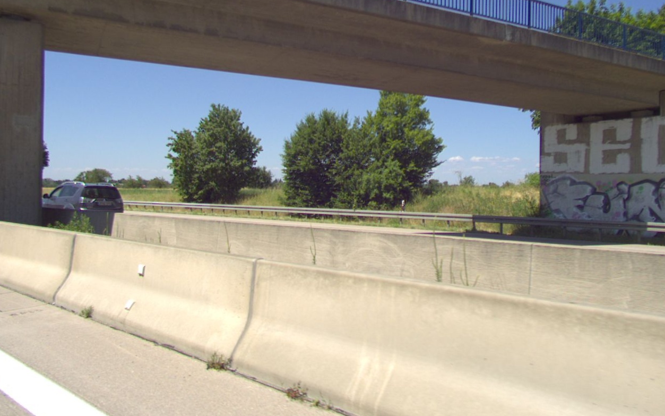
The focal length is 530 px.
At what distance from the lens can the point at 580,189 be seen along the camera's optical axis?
23560mm

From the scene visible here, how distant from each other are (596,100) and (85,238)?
18946 mm

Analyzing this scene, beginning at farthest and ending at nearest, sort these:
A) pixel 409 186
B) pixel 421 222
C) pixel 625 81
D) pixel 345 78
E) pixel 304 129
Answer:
pixel 304 129, pixel 409 186, pixel 421 222, pixel 625 81, pixel 345 78

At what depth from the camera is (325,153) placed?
34225mm

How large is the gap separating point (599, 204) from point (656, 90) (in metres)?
5.11

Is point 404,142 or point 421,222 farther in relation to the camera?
point 404,142

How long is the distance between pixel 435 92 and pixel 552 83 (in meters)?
4.12

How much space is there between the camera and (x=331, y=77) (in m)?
17.1

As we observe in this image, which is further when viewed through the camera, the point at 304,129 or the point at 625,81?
the point at 304,129

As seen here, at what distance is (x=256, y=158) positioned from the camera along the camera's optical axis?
47.6 metres

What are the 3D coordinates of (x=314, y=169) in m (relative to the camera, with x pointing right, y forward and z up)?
(-1.11, 33.85, 2.42)

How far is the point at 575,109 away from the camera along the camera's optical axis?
73.4ft

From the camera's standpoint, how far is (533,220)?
21902 mm

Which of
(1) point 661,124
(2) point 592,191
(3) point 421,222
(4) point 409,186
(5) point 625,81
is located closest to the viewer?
(5) point 625,81

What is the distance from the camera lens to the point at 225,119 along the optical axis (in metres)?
44.2

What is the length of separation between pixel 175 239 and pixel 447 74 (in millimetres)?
10825

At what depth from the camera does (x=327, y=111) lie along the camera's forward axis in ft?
111

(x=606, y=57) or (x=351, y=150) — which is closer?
(x=606, y=57)

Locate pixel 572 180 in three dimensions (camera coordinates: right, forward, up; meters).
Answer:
(10.89, 23.78, 1.21)

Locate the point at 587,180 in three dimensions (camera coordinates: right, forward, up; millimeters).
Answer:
(11378, 23355, 1192)

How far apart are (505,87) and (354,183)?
1574 cm

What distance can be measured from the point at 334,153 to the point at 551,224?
59.0ft

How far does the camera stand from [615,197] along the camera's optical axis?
22.6m
